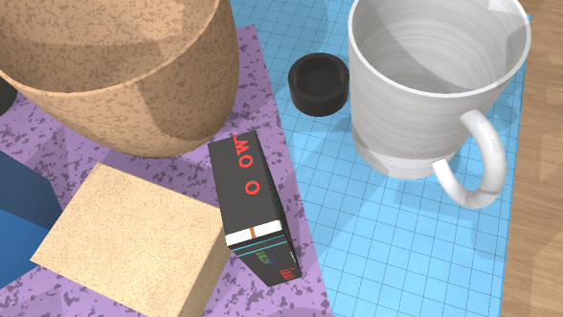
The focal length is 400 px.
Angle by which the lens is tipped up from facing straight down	27°
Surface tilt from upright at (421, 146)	3°
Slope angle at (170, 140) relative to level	79°
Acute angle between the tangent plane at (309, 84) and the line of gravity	90°
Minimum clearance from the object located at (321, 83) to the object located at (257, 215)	0.075 m
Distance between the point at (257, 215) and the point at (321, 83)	0.173 m
